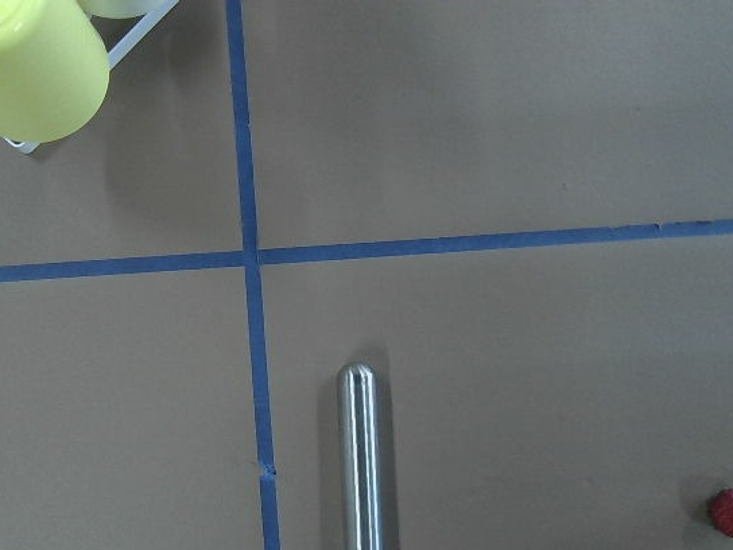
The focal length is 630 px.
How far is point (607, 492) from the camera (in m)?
0.405
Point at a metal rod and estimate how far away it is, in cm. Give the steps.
Position in the image: (359, 434)
Edge pixels: (345, 506), (380, 504)
Apparent span = sqrt((380 - 345)^2 + (506 - 504)^2) = 35 px
Physical span: about 2.1 cm
Depth = focal length * physical span / apparent span = 630 * 2.1 / 35 = 37.8 cm
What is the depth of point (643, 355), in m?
0.407
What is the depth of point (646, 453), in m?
0.406
